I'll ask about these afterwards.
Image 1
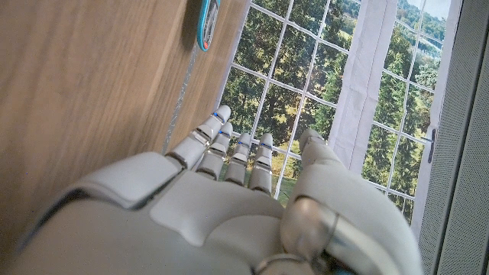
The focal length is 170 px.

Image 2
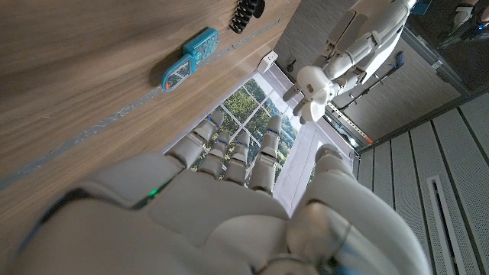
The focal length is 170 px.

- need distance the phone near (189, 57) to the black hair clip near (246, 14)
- My estimate is 17.3 centimetres.
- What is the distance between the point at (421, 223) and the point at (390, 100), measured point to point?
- Close to 110.7 centimetres.
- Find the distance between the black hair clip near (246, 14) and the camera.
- About 37.5 centimetres from the camera.
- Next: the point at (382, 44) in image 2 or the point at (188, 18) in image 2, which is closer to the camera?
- The point at (382, 44) in image 2 is the nearer one.
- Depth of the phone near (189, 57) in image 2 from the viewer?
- That's 30.3 centimetres.
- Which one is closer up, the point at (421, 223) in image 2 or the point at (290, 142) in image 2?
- It looks like the point at (290, 142) in image 2 is nearer.
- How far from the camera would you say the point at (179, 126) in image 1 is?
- 30.8 centimetres or so.
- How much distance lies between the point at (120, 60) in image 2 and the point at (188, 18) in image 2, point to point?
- I get 12.4 centimetres.
